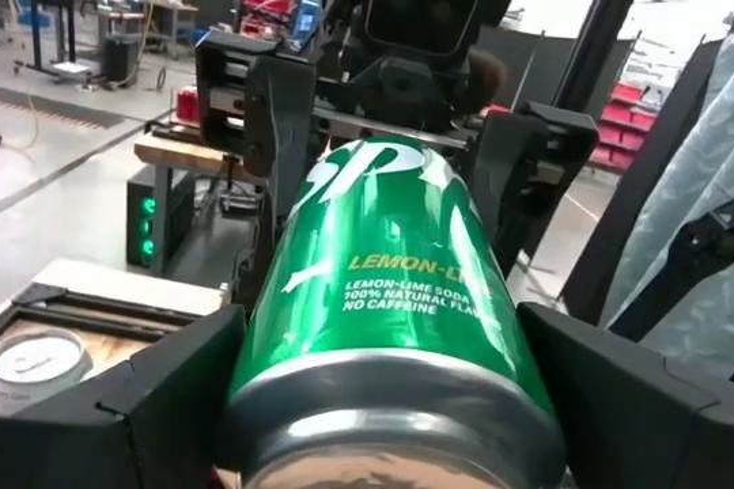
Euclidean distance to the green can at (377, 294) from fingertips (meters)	0.03
